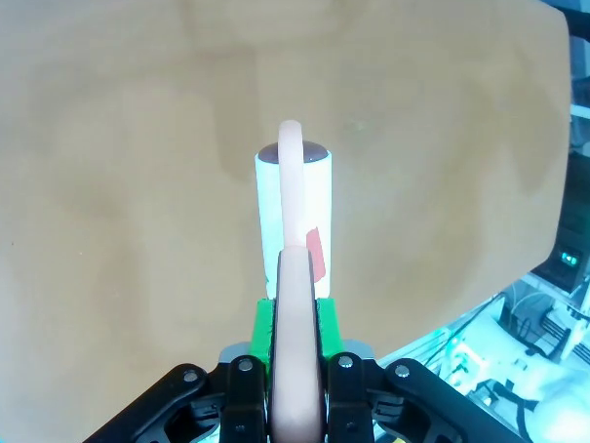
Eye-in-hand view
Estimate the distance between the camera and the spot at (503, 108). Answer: Maybe 49.2 cm.
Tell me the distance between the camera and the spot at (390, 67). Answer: Close to 38.1 cm.
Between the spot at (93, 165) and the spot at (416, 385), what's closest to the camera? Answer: the spot at (416, 385)
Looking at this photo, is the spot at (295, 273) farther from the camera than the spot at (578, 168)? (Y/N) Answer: N.
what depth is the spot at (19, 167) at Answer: Roughly 25.1 cm from the viewpoint.
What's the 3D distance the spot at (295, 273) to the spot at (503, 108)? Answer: ~52.8 cm
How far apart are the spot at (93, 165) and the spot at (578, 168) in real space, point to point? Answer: 219.4 cm or so.
